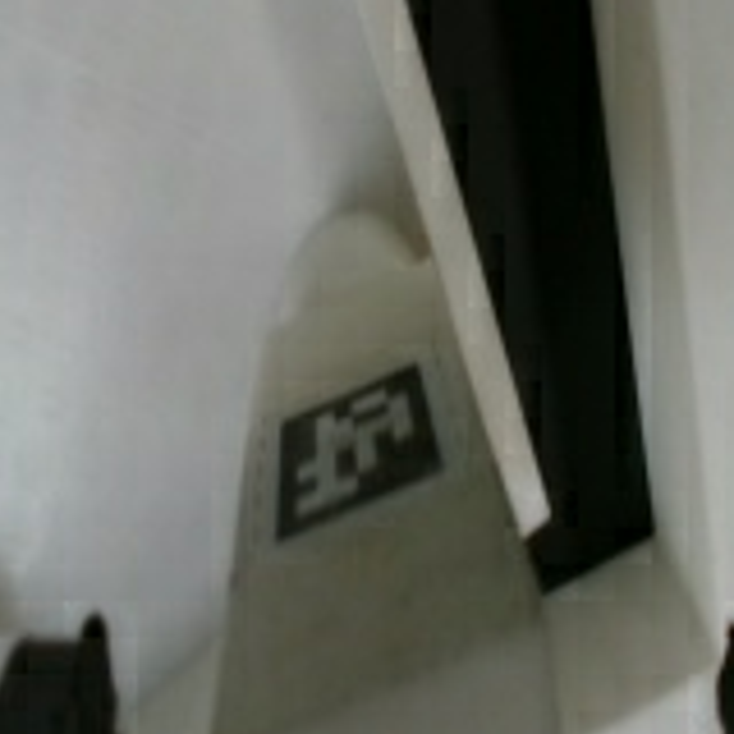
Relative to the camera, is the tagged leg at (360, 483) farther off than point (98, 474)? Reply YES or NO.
NO

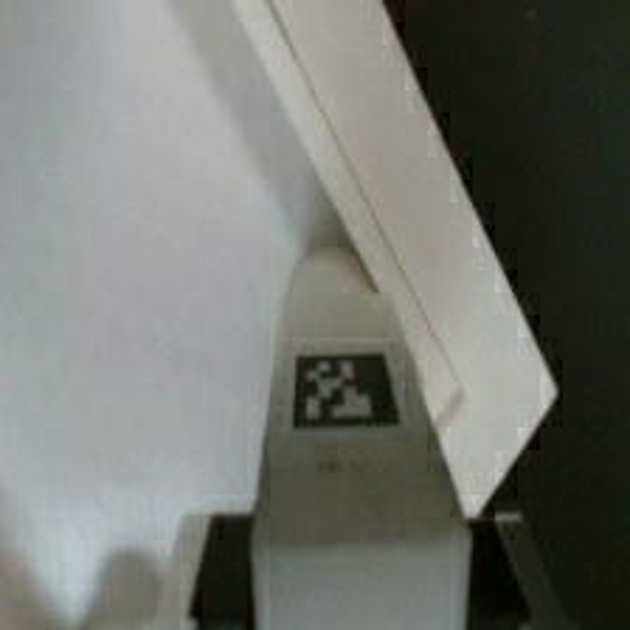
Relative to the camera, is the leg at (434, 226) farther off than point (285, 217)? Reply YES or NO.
NO

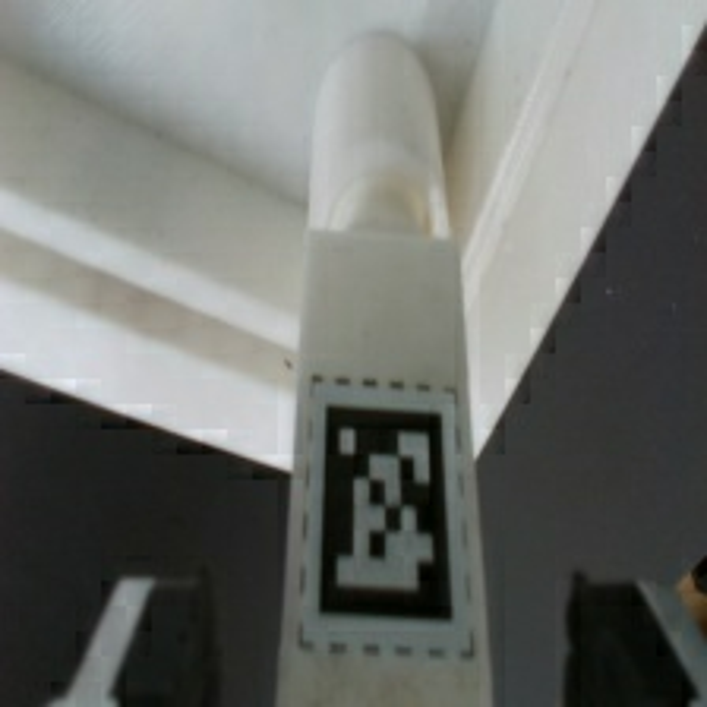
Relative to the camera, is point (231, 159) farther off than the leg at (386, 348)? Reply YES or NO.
YES

